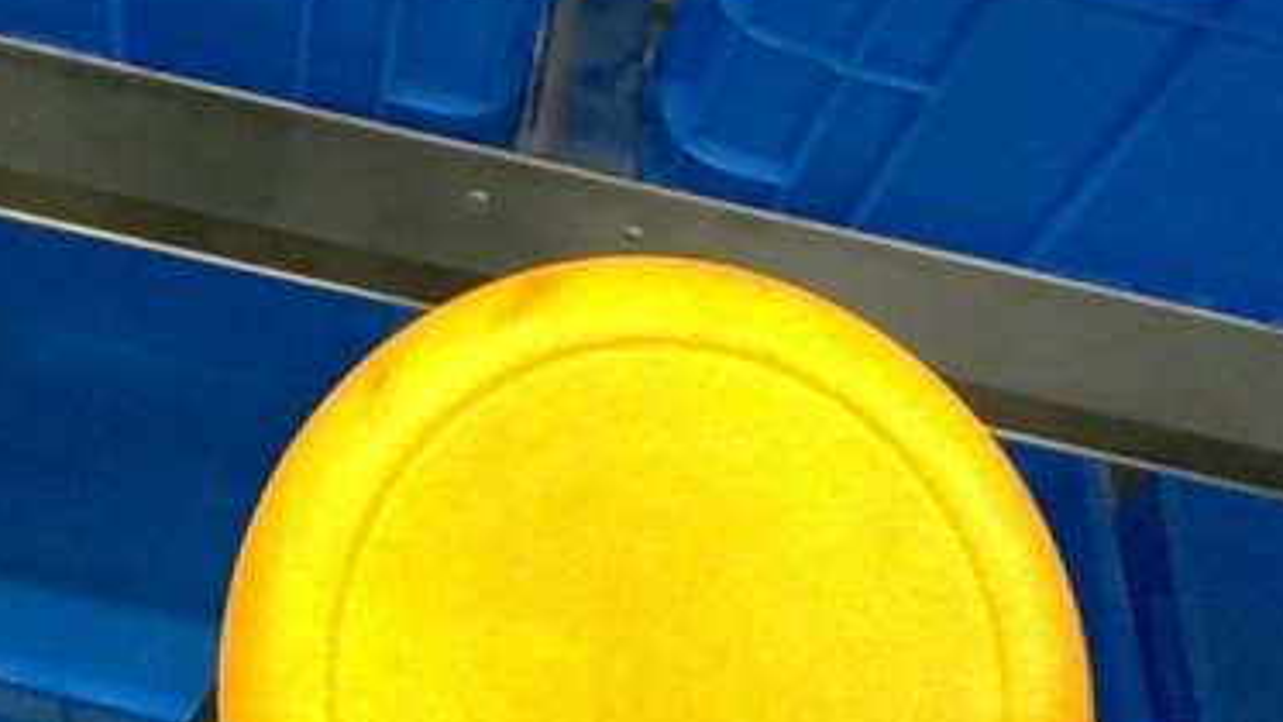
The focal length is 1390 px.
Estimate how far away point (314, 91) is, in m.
0.462
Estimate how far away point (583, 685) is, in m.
0.066
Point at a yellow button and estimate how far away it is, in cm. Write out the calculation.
Location: (655, 630)
Edge pixels: (221, 637), (1085, 637)
Span in the image = 1085 − 221 = 864 px
Physical span ≈ 4.3 cm
Distance from the camera = focal length × physical span ÷ span in the image = 1390 × 4.3 ÷ 864 = 6.9 cm
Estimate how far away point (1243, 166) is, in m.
0.426
